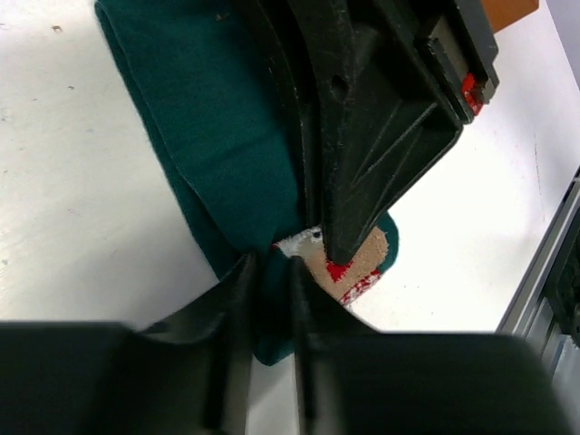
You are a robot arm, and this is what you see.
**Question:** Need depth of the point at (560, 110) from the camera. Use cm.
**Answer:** 44.8 cm

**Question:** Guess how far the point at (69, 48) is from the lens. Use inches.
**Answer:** 5.2 in

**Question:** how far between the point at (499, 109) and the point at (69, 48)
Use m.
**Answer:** 0.361 m

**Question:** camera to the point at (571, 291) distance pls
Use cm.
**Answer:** 34.4 cm

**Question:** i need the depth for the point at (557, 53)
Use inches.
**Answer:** 18.8 in

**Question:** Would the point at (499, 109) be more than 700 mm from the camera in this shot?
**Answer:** no

